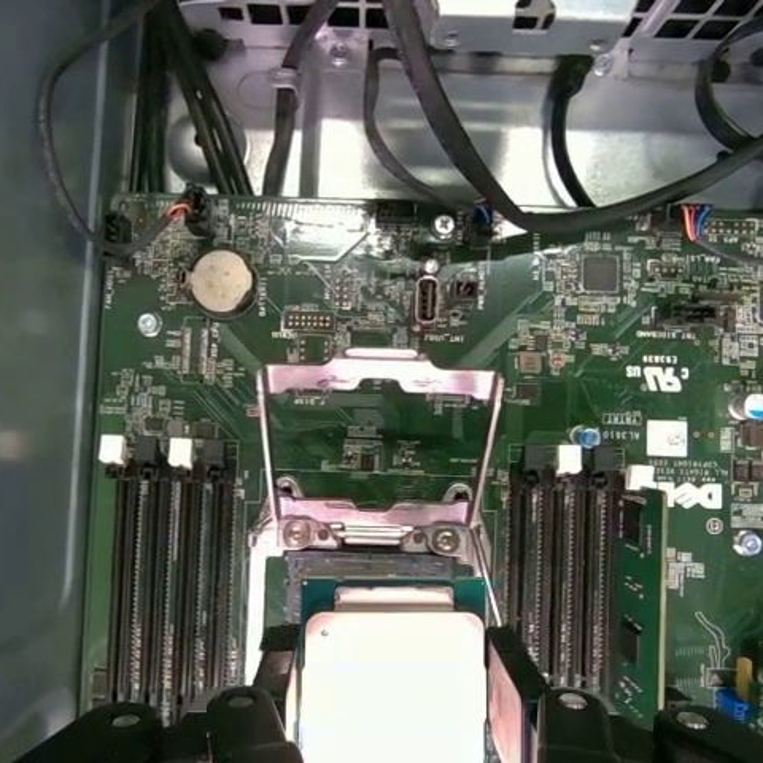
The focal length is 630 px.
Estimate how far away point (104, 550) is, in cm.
19.9
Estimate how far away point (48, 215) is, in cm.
17.4
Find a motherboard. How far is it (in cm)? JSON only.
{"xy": [611, 412], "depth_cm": 20.3}
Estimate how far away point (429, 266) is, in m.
0.194
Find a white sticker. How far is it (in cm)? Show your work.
Location: (665, 436)
Endpoints: (647, 438), (687, 438)
Size in the image = 687 - 647 = 40 px
Real size ≈ 1.3 cm
Depth = focal length * real size / size in the image = 630 * 1.3 / 40 = 20.5 cm
